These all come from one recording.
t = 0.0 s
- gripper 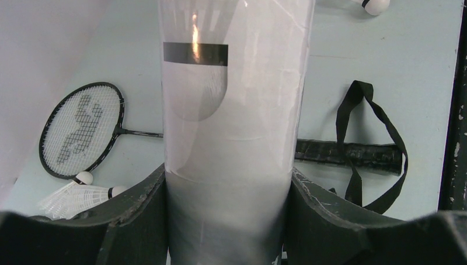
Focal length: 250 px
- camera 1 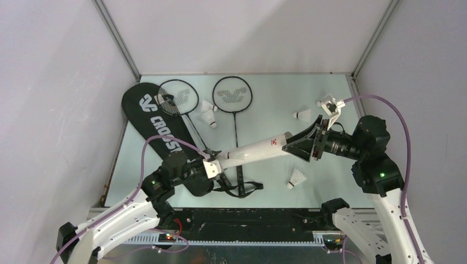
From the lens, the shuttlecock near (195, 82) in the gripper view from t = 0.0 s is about 7.9 centimetres away.
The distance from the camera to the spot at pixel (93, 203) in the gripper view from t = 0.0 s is 36.1 centimetres.
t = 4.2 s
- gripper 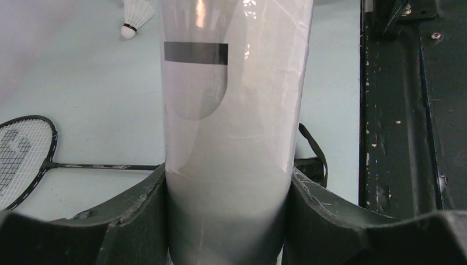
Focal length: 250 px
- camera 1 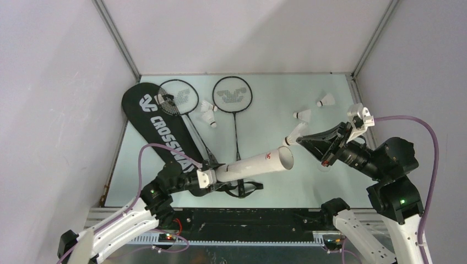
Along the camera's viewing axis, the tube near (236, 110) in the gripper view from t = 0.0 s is 8.0 centimetres out.
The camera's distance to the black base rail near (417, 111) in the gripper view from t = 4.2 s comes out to 27.0 centimetres.
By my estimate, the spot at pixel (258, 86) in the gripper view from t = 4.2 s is 7.9 centimetres from the camera.
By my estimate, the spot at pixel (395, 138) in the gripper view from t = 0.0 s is 23.2 centimetres from the camera.
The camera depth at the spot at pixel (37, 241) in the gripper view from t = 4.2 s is 4.1 centimetres.
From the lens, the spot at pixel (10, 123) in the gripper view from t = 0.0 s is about 52.3 centimetres away.
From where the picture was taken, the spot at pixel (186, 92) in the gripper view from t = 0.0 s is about 8.2 centimetres away.
